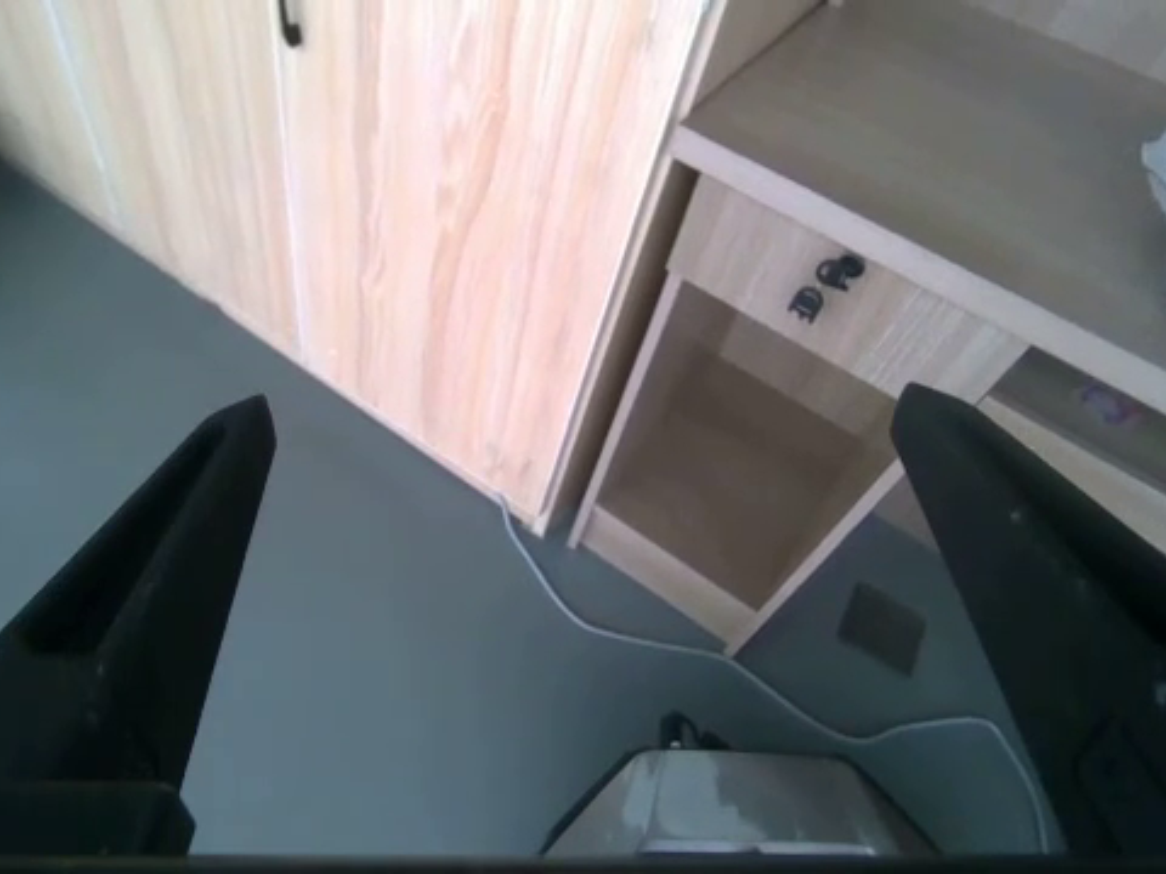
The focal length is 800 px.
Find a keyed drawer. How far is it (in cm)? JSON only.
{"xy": [890, 331], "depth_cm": 65.0}
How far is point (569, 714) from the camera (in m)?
1.027
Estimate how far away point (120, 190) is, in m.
1.194
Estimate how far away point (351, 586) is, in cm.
109.5
